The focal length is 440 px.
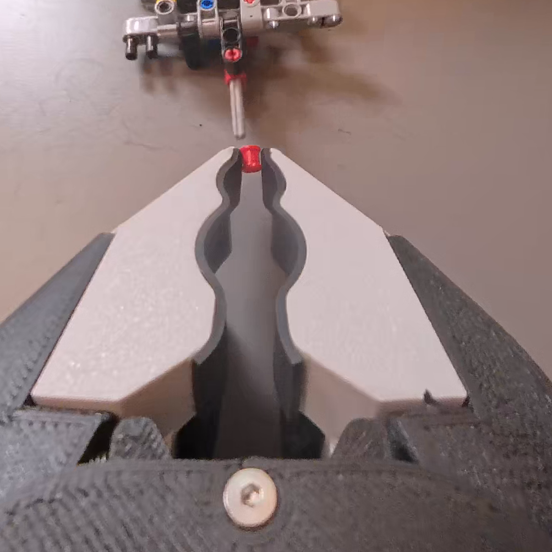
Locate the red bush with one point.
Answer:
(249, 159)

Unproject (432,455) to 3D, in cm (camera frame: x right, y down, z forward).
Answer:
(2.0, 2.2, 6.4)

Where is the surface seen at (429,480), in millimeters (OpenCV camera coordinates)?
(18, 23, 58)

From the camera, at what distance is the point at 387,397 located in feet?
0.230

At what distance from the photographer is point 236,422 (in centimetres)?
14.8

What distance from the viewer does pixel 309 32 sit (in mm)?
182

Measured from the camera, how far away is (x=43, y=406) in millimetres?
67

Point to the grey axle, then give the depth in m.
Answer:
(236, 109), 0.155 m

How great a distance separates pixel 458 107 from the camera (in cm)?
18.4

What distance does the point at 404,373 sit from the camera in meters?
0.073

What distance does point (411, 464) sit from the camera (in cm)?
6.5

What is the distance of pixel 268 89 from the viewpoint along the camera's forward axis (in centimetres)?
17.4
